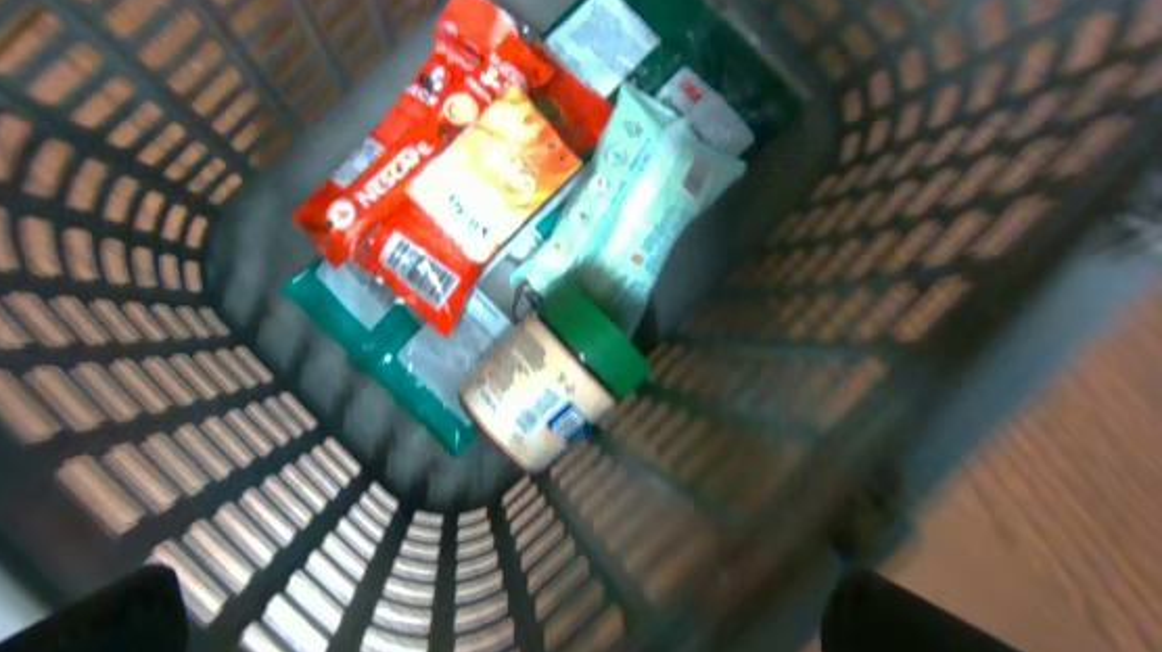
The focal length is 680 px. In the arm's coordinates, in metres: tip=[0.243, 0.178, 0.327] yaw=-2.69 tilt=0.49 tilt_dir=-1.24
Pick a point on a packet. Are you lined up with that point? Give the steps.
Packet: at (508, 161)
Going straight down, the gripper lands at: (462, 440)
Gap right in the image ≈ 0.020 m
Gap up in the image ≈ 0.142 m
Image right, in the arm's axes = (cos(yaw), sin(yaw)) = (cos(-2.69), sin(-2.69)) = (-0.900, -0.436)
Image up, in the arm's axes = (-sin(yaw), cos(yaw)) = (0.436, -0.900)
Move = gap right × image right + gap up × image up = 0.020 × (-0.900, -0.436) + 0.142 × (0.436, -0.900) = (0.044, -0.137) m
Goal = tip + move = (0.243, 0.178) + (0.044, -0.137) = (0.287, 0.041) m
Distance to move = √(0.044² + (-0.137)²) = 0.144 m
Lined up (within 0.02 m)? 0.144 ≥ 0.02, so no
